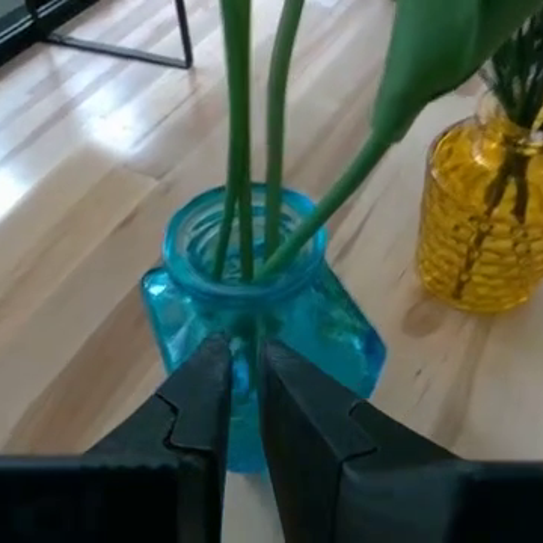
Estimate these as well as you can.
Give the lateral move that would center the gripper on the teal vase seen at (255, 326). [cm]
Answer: About 0.4 cm to the right.
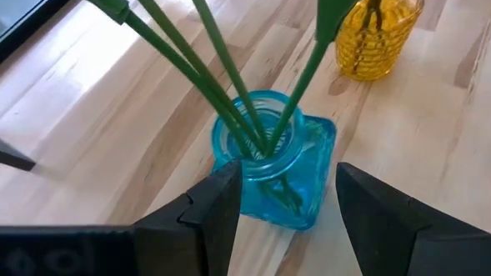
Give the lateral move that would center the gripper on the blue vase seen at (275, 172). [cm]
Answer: About 0.7 cm to the left.
